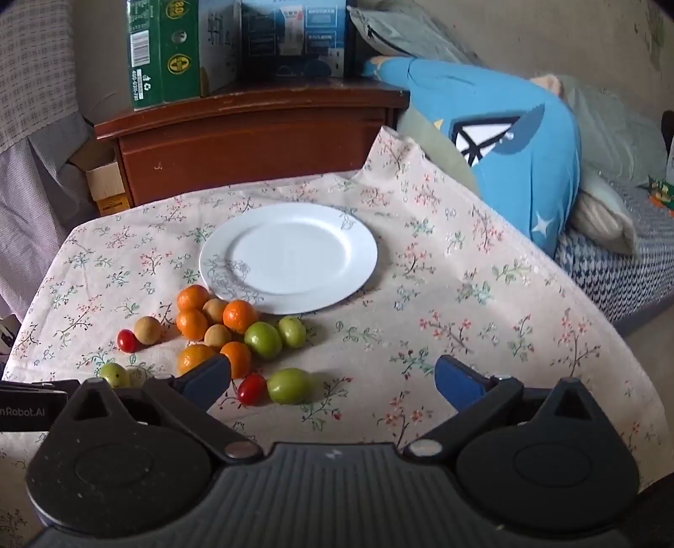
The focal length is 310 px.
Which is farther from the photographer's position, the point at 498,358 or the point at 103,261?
the point at 103,261

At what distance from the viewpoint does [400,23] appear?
43.1cm

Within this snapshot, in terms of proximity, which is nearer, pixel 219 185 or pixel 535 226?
pixel 535 226

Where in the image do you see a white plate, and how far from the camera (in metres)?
(291,219), 0.418 metres

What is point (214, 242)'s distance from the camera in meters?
0.37

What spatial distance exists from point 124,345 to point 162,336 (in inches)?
1.63

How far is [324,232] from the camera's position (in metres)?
0.40

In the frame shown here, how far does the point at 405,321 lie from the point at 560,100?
27.4 cm

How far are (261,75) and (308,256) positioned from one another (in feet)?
1.62

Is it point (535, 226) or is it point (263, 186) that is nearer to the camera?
point (535, 226)

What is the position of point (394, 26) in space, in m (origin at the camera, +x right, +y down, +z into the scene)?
(0.113, -0.471, 0.423)

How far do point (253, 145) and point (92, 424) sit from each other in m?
0.47

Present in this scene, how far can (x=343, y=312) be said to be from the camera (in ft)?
0.99

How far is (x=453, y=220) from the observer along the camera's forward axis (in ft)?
1.20

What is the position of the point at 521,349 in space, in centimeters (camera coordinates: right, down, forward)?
(18.9, 6.6, 26.9)

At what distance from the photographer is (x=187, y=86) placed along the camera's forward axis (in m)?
0.34

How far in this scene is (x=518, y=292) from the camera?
28.2 centimetres

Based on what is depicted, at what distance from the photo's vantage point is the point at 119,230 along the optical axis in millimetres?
413
